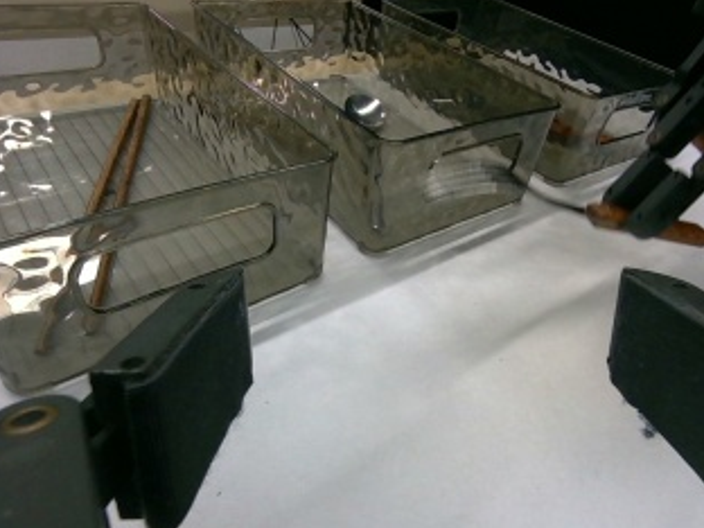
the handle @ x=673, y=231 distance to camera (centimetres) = 27.0
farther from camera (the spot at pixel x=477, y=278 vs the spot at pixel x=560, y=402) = spot at pixel x=477, y=278
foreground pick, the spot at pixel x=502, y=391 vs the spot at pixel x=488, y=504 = spot at pixel x=488, y=504
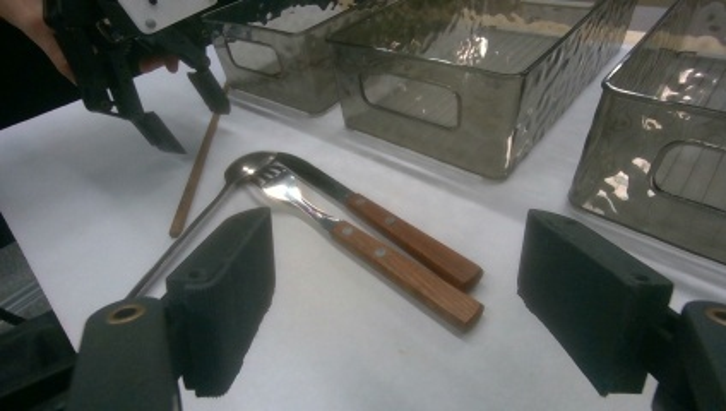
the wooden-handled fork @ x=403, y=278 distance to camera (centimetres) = 19.5
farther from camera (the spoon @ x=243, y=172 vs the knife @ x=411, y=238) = spoon
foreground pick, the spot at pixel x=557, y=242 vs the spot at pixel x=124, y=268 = spot at pixel x=557, y=242
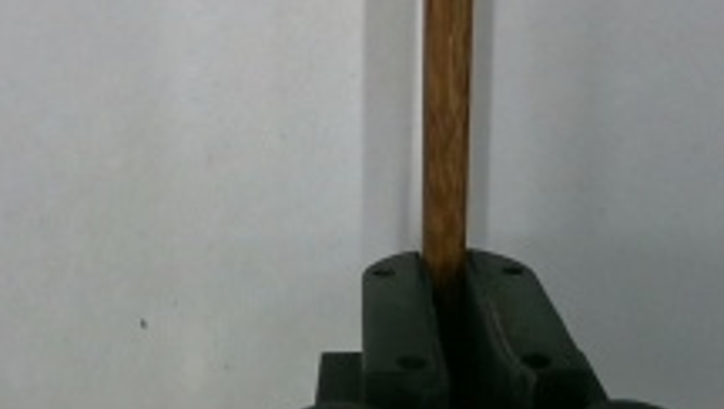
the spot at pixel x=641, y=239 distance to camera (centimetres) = 11.6
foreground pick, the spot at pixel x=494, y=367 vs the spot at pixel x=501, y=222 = spot at pixel x=494, y=367
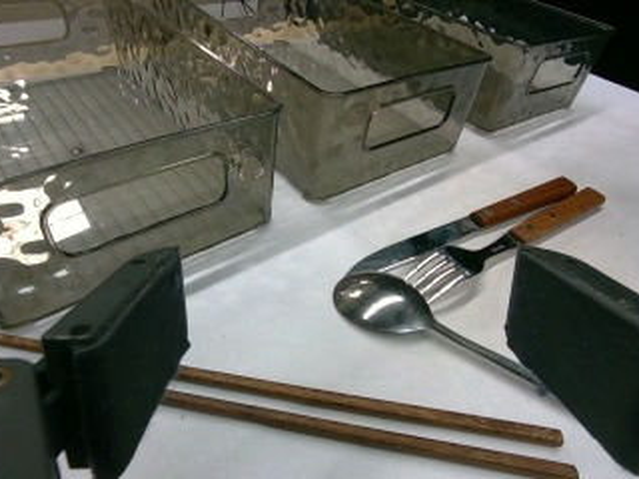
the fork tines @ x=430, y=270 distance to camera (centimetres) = 23.7
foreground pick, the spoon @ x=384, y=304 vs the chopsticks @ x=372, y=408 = chopsticks
